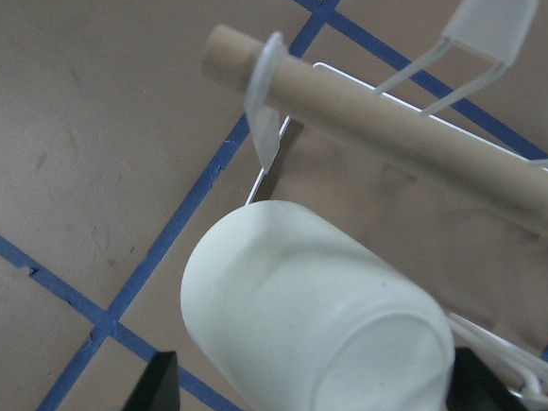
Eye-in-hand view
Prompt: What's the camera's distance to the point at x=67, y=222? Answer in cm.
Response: 27.3

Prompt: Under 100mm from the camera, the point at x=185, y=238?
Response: No

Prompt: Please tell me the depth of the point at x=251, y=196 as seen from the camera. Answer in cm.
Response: 27.2

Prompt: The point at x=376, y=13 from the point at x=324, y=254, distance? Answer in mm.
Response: 200

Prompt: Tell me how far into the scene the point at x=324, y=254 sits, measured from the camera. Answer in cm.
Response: 13.3

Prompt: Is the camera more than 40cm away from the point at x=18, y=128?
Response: No

